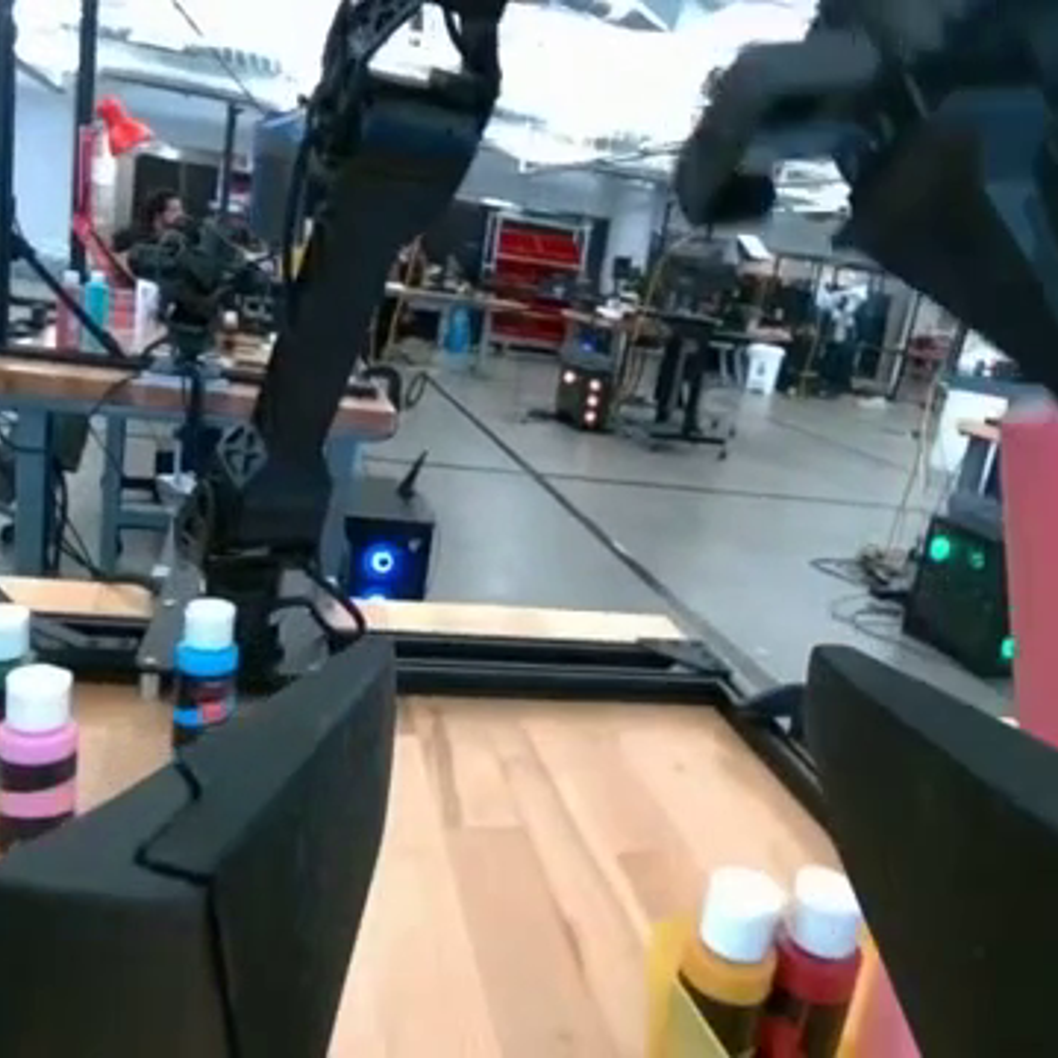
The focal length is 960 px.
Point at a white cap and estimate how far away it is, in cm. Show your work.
Pixel: (745, 897)
Edge pixels: (729, 958), (753, 870)
Span in the image = √((753 − 729)² + (958 − 870)²) = 91 px
Physical span ≈ 3.2 cm
Depth = focal length × physical span ÷ span in the image = 960 × 3.2 ÷ 91 = 33.8 cm
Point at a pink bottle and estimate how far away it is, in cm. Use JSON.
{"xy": [39, 736], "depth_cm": 42.2}
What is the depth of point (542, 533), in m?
4.192
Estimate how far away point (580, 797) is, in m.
0.588
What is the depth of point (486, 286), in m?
5.796
